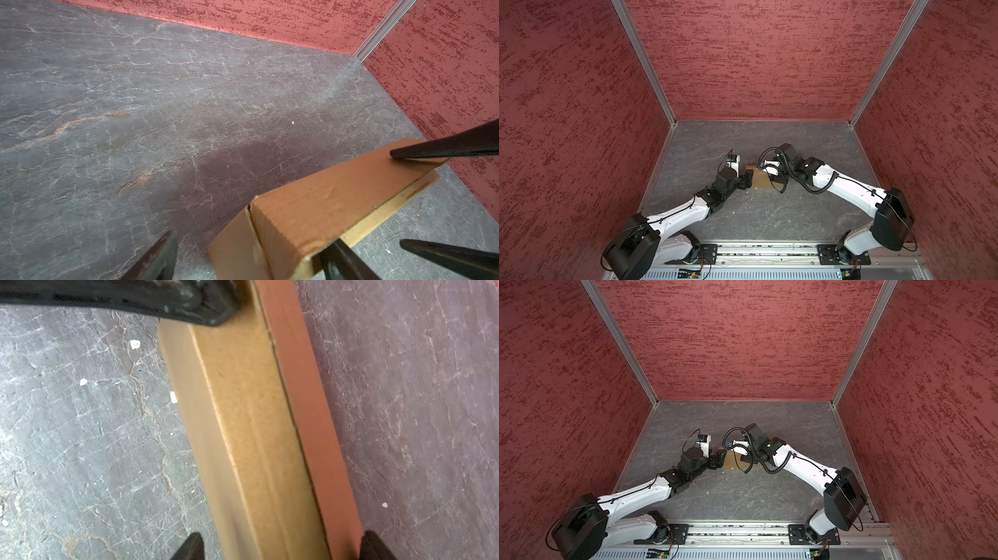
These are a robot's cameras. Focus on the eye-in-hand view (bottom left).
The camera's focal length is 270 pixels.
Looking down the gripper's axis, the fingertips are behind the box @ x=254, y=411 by 1.6cm.
